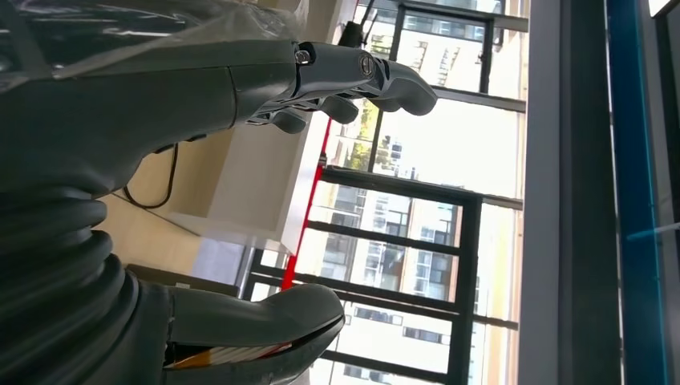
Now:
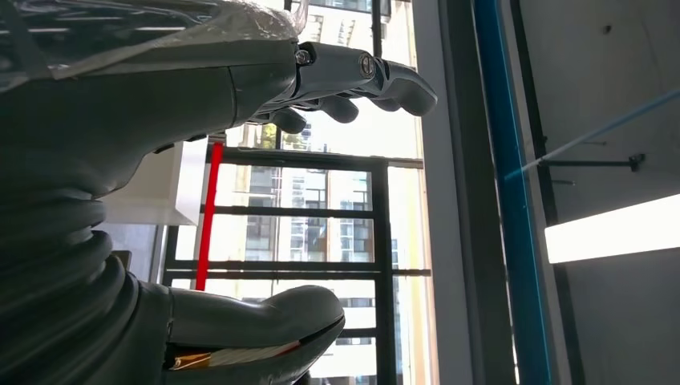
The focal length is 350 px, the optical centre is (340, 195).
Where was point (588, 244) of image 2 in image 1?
out of view
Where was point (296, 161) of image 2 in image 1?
[386, 186]
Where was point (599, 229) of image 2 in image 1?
out of view
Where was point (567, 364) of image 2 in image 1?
out of view
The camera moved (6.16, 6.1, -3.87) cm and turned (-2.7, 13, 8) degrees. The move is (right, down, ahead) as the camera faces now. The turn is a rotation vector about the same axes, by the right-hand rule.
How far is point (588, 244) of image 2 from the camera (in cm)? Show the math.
Same point in image 1: out of view, so can't triangulate
Estimated depth ≈ 146.1 cm
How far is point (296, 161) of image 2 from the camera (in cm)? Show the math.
Same point in image 1: (386, 186)
Lens distortion: small
Corrected for the turn = (386, 186) rotated by (2.7, -13, -8) degrees = (304, 169)
Shift in x = 304 − 296 = 8 px, too small to triangulate
Estimated depth ≈ 346.8 cm
